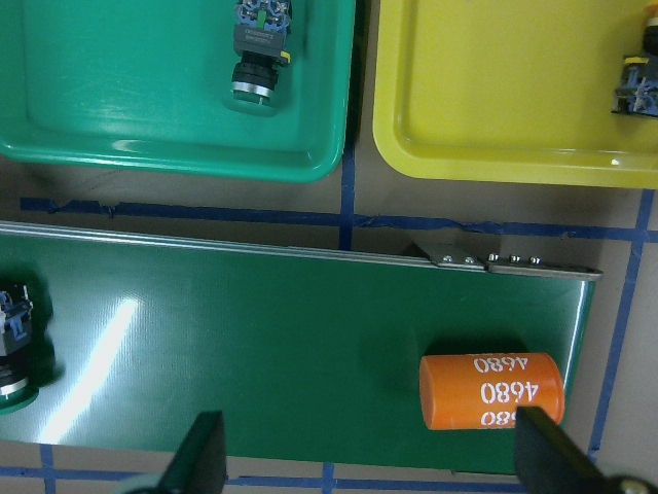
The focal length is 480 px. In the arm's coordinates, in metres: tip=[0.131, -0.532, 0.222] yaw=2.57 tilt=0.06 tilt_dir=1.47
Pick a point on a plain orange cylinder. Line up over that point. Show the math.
Plain orange cylinder: at (469, 391)
Going straight down, the gripper lands at: (343, 296)
Offset right in the picture: about 0.071 m
Offset up in the picture: about -0.047 m
Picture right, in the arm's axes = (cos(yaw), sin(yaw)) = (cos(2.57), sin(2.57)) = (-0.841, 0.541)
Picture up, in the arm's axes = (-sin(yaw), cos(yaw)) = (-0.541, -0.841)
Move = offset right * picture right + offset up * picture up = 0.071 * (-0.841, 0.541) + (-0.047) * (-0.541, -0.841) = (-0.034, 0.078) m
Target = tip + move = (0.131, -0.532) + (-0.034, 0.078) = (0.097, -0.454) m
Distance to move = sqrt((-0.034)^2 + 0.078^2) = 0.085 m
Lined up before moving (within 0.02 m)? 0.085 >= 0.02, so no
